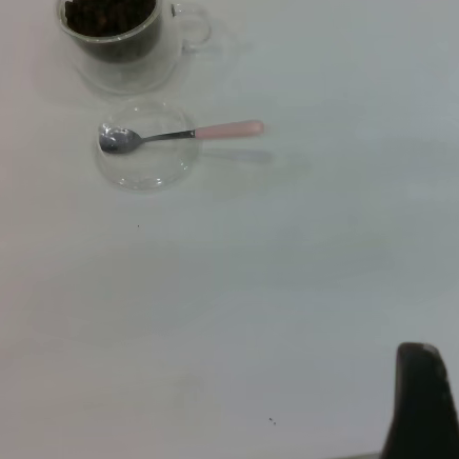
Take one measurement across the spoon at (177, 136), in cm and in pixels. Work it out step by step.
Real size ≈ 13.6 cm
Opposite edges: (99, 141), (261, 132)
Size in pixels = √((261 − 99)² + (141 − 132)²) = 162 px
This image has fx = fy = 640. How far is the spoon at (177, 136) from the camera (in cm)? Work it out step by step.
Distance from the camera = focal length × real size ÷ size in pixels = 640 × 13.6 ÷ 162 = 53.7 cm
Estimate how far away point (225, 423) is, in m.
0.442
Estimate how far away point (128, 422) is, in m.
0.443
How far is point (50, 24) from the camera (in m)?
0.601
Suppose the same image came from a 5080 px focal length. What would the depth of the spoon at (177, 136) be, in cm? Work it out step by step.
Distance from the camera = focal length × real size ÷ size in pixels = 5080 × 13.6 ÷ 162 = 426.5 cm
